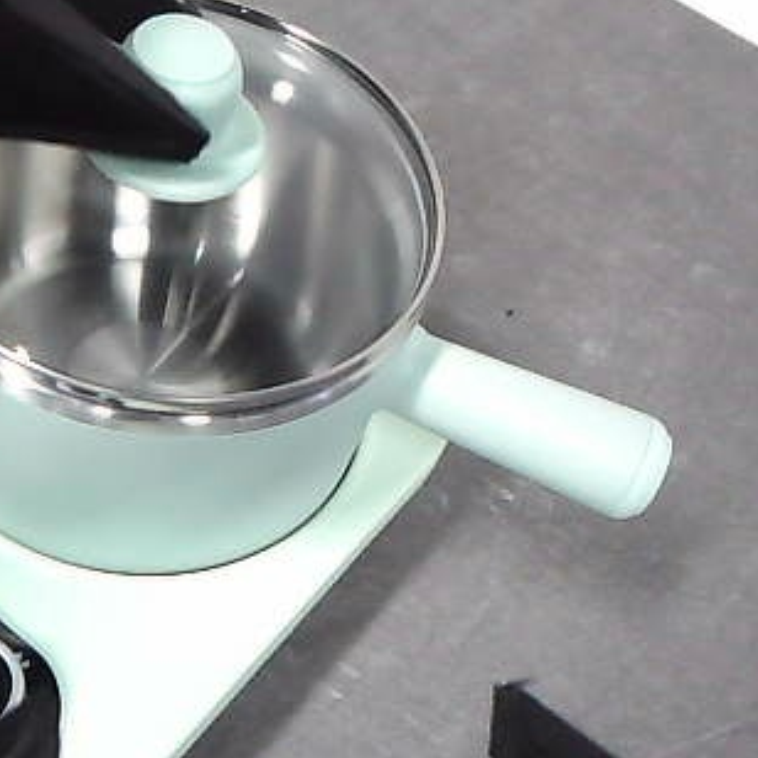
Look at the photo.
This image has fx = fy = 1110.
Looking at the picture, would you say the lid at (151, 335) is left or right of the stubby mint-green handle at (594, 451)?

Left

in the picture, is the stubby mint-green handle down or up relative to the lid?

Down

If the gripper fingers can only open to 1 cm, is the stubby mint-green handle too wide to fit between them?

Yes

